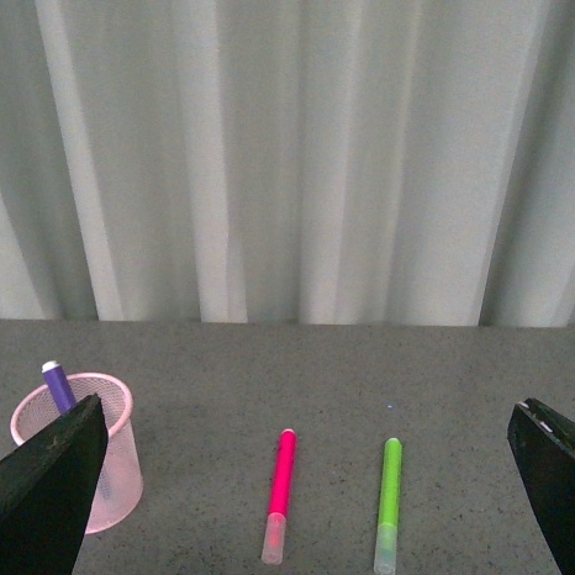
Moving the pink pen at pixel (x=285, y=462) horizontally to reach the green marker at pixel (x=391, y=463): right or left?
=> right
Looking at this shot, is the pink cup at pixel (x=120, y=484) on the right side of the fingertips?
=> nope
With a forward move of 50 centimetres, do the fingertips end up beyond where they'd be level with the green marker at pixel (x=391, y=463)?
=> yep
